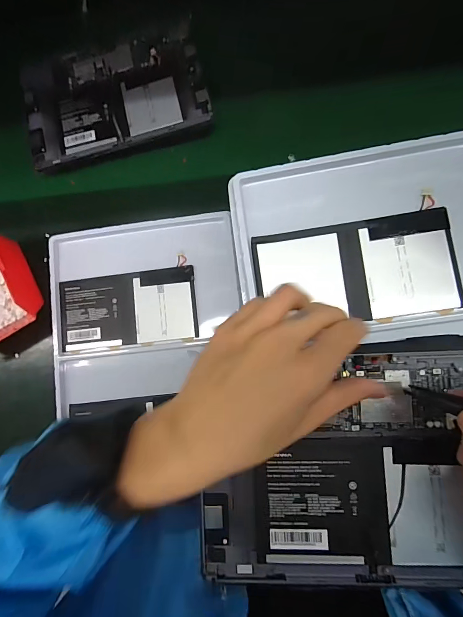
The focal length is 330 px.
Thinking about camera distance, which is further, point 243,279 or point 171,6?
point 171,6

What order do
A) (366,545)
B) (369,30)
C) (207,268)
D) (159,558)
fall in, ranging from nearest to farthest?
(366,545), (159,558), (207,268), (369,30)

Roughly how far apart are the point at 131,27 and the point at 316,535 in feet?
2.123

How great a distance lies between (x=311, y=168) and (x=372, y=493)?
10.98 inches

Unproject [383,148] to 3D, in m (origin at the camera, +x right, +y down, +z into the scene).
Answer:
(0.137, -0.144, 0.293)

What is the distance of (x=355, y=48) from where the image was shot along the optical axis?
0.468 metres

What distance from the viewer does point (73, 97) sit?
45.6 centimetres

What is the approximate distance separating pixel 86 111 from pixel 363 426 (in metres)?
0.513

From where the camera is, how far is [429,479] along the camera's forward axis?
0.244 meters

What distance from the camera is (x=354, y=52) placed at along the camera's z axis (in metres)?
0.470

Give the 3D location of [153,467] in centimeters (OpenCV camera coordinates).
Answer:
(-4.7, 9.6, 19.7)

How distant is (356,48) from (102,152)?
391 millimetres

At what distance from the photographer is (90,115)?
44.7 cm

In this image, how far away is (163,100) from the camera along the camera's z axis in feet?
1.447

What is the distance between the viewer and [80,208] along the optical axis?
19.51 inches

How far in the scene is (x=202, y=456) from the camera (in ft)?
0.625

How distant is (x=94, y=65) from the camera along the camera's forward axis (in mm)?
458

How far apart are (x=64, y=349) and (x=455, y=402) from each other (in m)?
0.408

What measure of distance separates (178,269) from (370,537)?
0.327 metres

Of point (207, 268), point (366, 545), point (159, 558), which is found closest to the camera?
point (366, 545)

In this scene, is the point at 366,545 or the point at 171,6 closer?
the point at 366,545

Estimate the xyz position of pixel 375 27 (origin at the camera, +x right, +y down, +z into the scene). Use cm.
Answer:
(20.3, -39.7, 46.0)

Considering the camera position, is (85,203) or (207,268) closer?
(207,268)
